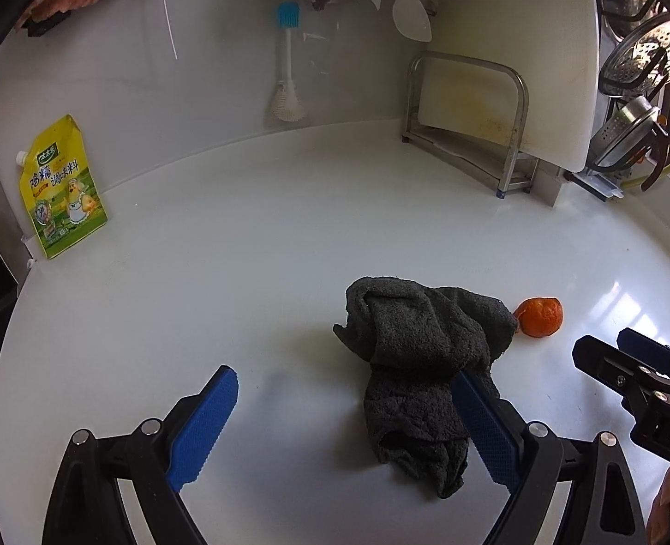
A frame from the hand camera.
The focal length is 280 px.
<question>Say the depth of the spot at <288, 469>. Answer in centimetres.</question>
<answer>11.2 centimetres</answer>
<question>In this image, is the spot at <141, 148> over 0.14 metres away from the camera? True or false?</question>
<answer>True</answer>
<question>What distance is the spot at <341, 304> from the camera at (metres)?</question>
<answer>0.188 metres</answer>
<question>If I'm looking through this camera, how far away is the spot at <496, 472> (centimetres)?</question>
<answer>5.9 centimetres</answer>
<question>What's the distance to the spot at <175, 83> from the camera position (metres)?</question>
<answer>0.258 metres</answer>
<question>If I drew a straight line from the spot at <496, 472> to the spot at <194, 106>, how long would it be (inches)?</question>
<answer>17.0 inches</answer>
